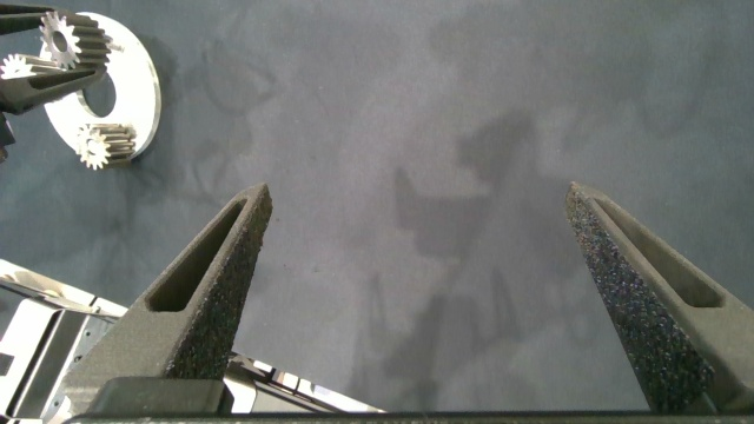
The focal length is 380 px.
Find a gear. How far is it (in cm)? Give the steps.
Pixel: (74, 39)
Opposite edges: (42, 41), (104, 36)
Span in pixels = √((104 − 42)² + (41 − 36)²) = 62 px
Actual span ≈ 4.8 cm
Depth = focal length × actual span ÷ span in pixels = 380 × 4.8 ÷ 62 = 29.4 cm
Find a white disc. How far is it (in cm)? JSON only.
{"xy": [132, 72], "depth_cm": 35.1}
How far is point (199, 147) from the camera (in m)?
0.361
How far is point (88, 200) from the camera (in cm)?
41.1
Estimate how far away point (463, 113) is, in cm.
29.3
